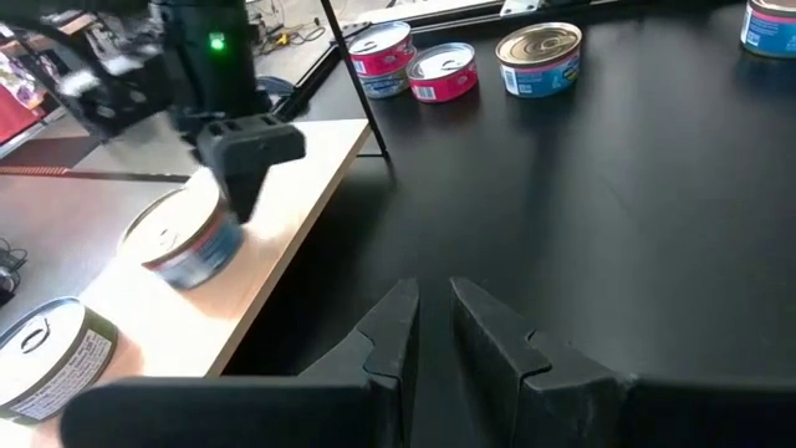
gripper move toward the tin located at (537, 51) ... right 13.5cm, up 8.7cm, forward 37.1cm
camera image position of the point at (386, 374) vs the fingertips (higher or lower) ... lower
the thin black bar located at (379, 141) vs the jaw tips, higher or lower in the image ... higher
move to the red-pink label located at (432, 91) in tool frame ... right 2.6cm, up 4.5cm, forward 42.0cm
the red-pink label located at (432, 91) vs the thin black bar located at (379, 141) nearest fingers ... the thin black bar
